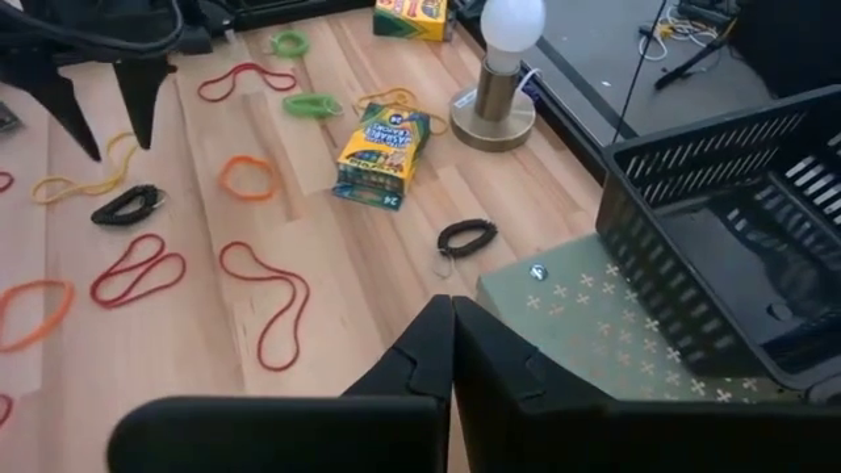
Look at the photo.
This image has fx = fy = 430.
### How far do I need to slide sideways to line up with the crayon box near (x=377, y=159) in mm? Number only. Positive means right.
-50

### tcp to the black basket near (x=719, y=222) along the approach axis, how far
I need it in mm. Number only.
132

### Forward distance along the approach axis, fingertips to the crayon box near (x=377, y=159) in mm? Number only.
335

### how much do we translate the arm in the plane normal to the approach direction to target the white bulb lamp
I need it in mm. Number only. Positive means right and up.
(71, 25)

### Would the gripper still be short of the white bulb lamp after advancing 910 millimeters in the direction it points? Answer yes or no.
No.

